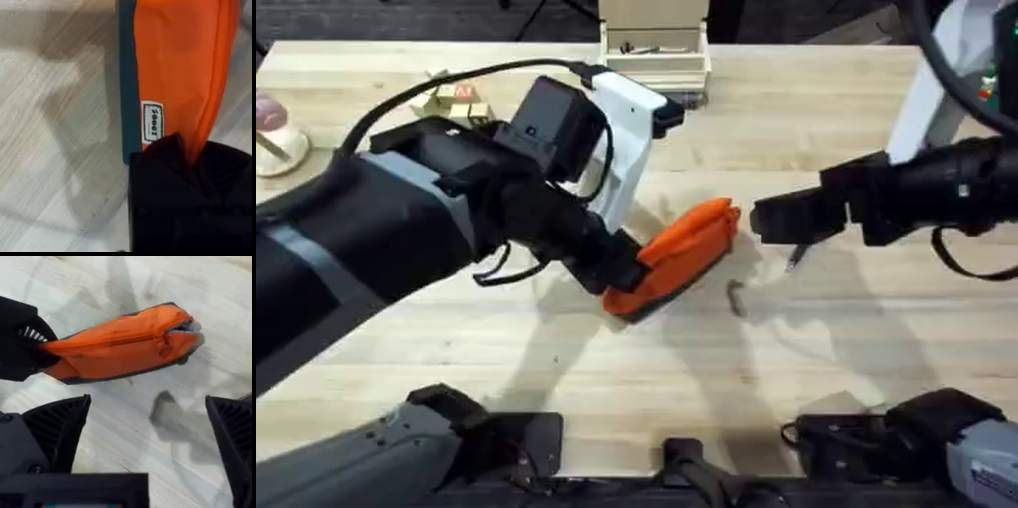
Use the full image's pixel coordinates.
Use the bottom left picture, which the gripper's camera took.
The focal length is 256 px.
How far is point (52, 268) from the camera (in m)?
0.432
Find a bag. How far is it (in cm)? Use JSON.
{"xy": [121, 347], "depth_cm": 30.7}
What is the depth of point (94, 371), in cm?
35.8
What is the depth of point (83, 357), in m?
0.328
